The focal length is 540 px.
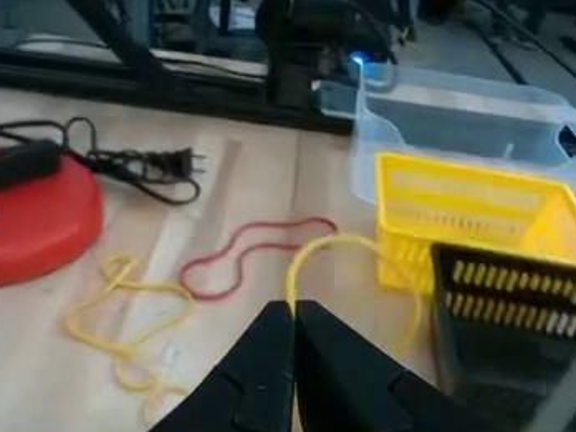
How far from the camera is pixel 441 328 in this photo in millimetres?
301

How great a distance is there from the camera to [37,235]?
1.139 feet

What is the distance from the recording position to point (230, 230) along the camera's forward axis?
0.421 m

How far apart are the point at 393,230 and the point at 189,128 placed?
0.275 metres

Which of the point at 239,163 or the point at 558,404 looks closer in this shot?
the point at 558,404

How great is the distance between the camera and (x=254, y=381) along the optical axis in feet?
0.232

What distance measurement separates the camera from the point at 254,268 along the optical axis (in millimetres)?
388

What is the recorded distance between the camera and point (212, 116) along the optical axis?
58.5 cm

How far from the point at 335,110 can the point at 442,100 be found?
12.5 cm

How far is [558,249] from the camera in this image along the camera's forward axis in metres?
0.415

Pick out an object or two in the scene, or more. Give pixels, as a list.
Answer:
- thin yellow rubber band (341, 250)

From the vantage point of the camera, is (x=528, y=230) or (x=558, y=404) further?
(x=528, y=230)

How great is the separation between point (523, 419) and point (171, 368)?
0.614 feet

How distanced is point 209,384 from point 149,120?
1.719ft

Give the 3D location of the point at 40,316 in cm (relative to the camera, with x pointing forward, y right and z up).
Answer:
(31.9, -15.2, -6.2)

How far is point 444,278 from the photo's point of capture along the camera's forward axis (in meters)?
0.345

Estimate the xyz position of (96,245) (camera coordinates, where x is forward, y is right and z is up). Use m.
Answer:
(0.382, -0.139, -0.022)

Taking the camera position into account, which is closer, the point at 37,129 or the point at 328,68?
the point at 37,129
